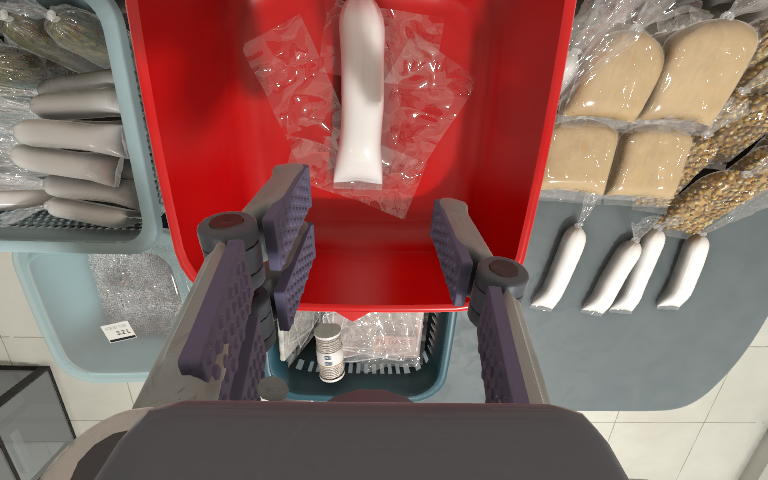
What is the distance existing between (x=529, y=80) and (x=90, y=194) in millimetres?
450

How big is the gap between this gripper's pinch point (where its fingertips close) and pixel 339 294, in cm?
8.4

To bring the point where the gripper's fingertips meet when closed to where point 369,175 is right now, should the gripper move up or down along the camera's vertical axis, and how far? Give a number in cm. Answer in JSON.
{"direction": "up", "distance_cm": 4.1}

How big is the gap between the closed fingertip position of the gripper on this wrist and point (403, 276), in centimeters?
9.4

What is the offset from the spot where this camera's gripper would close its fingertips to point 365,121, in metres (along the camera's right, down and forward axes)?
(-0.007, -0.070, 0.071)

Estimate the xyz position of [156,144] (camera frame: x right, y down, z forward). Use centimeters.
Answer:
(-11.0, -4.6, 16.4)

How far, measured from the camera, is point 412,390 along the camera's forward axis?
0.417 metres

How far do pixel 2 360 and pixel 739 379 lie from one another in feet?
9.585

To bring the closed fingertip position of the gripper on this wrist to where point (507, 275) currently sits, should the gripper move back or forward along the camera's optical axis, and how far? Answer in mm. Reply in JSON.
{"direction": "back", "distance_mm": 36}

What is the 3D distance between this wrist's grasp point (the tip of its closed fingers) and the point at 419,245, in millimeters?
120

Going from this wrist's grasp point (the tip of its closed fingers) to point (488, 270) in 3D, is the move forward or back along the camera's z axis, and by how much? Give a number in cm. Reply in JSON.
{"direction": "back", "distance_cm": 3.4}

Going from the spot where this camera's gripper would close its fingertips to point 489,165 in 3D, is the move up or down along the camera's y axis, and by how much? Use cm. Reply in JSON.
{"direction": "up", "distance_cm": 4.5}

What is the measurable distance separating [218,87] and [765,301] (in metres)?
0.743

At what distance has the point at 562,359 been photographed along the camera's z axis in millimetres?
522

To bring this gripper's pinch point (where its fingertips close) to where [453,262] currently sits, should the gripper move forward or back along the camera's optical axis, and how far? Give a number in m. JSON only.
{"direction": "back", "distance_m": 0.022}

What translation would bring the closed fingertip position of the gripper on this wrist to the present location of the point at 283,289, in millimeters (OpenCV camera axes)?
(-28, 18, -24)

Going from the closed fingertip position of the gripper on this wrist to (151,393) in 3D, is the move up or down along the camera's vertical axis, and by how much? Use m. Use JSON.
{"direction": "down", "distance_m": 0.026}

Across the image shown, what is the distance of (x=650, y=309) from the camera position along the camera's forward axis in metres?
0.495

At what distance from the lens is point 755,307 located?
49.9cm

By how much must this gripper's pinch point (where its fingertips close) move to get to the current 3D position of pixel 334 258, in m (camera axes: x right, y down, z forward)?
(-0.030, 0.015, 0.102)
